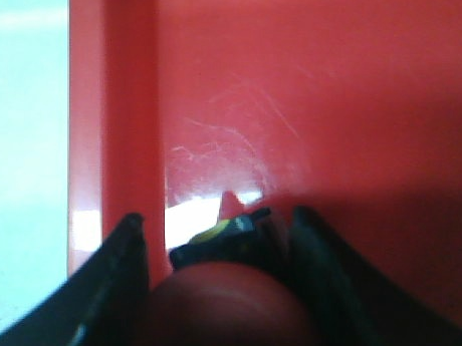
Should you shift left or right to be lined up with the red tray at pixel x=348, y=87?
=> right
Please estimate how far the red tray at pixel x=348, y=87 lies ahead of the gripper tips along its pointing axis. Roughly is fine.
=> approximately 8 centimetres
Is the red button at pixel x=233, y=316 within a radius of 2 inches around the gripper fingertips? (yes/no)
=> yes
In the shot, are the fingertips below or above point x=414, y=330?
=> above
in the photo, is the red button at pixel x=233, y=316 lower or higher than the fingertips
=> lower
